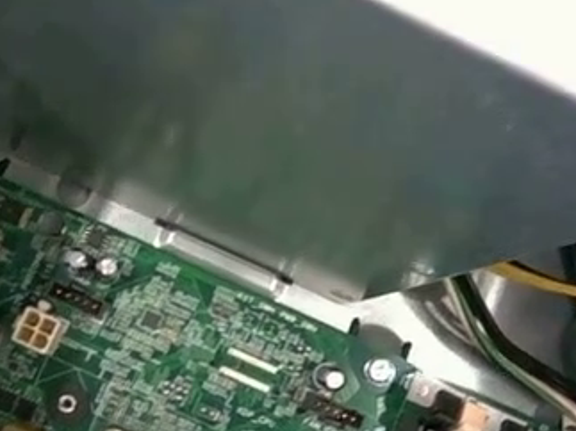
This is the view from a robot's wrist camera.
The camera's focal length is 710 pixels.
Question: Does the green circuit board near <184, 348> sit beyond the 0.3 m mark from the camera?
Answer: no

